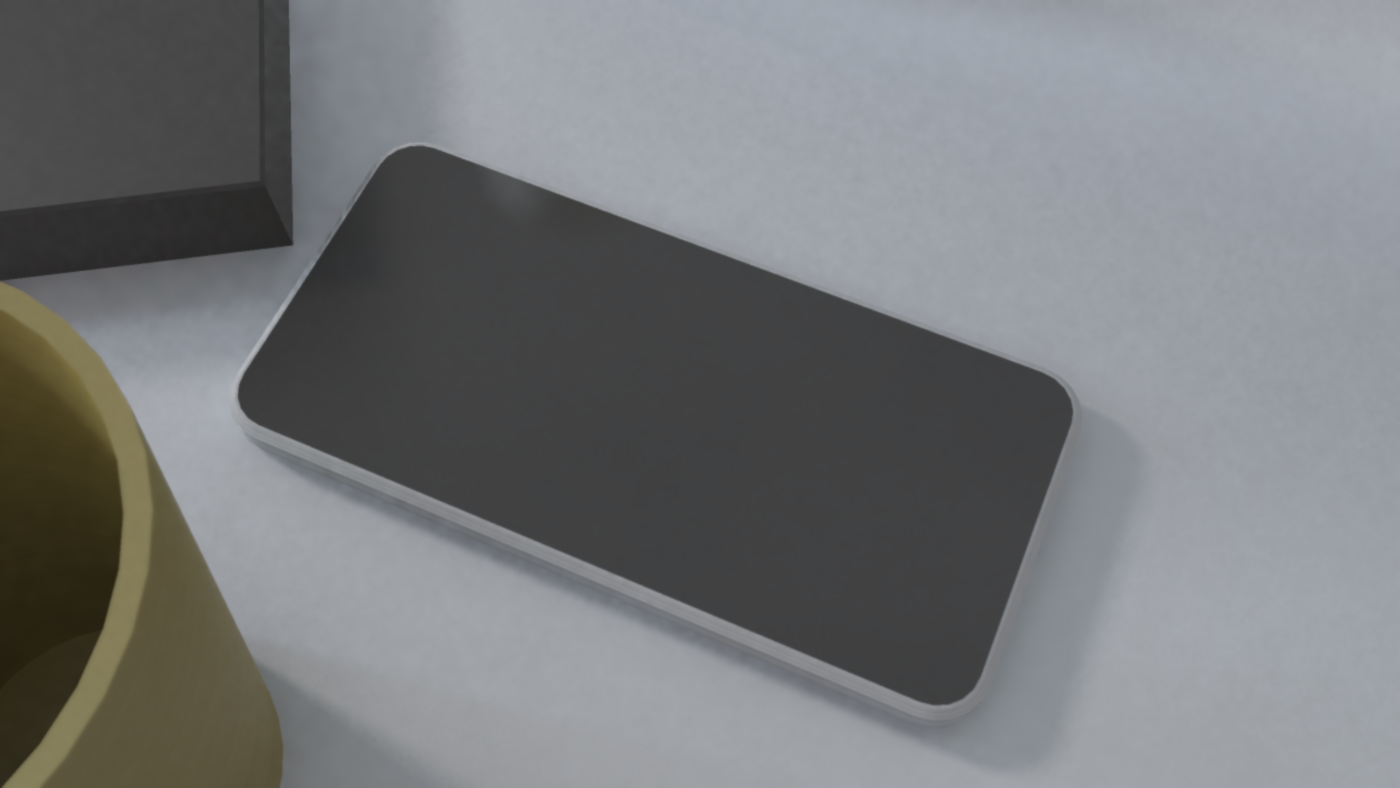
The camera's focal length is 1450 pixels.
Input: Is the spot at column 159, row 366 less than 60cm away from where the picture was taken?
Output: yes
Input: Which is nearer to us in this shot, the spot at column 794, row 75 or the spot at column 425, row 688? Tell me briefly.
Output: The spot at column 425, row 688, by the look of it.
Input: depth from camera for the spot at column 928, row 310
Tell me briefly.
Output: I'd say 27.6cm.
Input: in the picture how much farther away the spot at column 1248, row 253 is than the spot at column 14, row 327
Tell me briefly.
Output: 11.5cm more distance.
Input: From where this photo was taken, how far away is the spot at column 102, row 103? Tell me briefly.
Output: Roughly 27.3cm from the viewpoint.
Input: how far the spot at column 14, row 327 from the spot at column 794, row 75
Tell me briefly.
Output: My estimate is 17.7cm.
